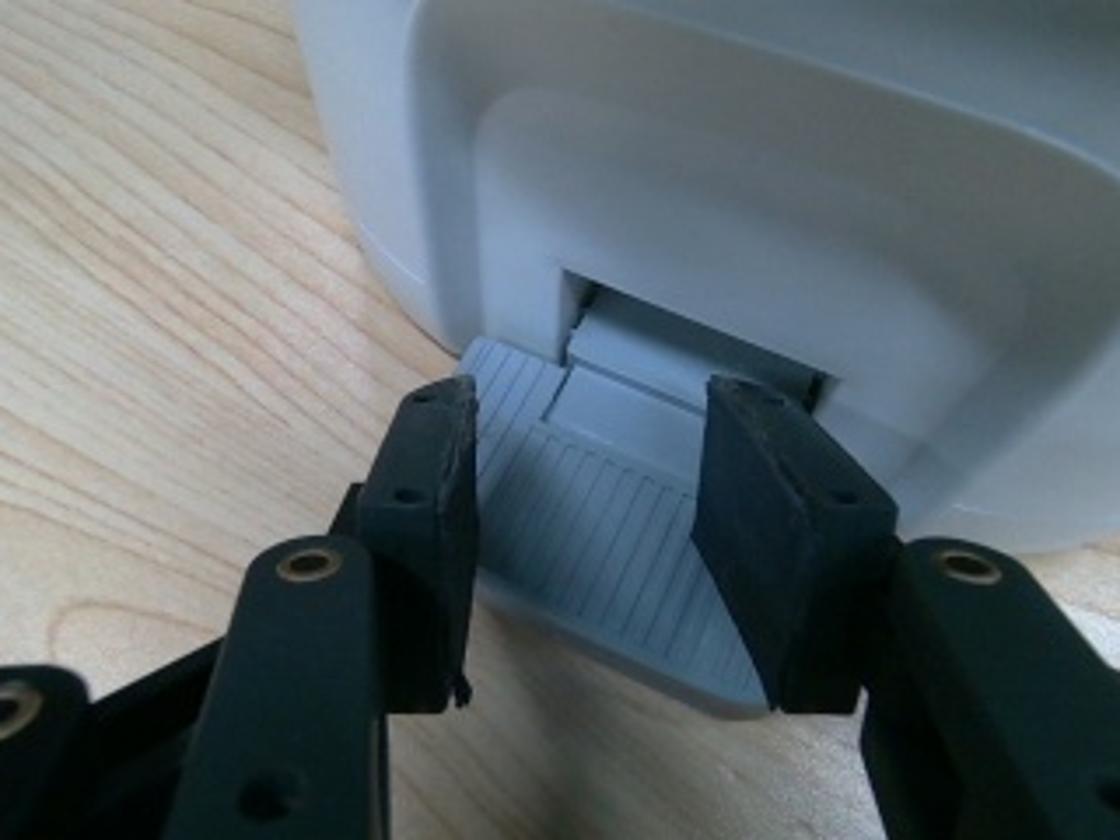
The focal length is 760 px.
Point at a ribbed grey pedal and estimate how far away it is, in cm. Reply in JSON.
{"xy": [593, 565], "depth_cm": 9.5}
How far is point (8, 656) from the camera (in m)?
0.11
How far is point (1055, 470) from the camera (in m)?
0.09
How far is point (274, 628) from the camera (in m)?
0.06
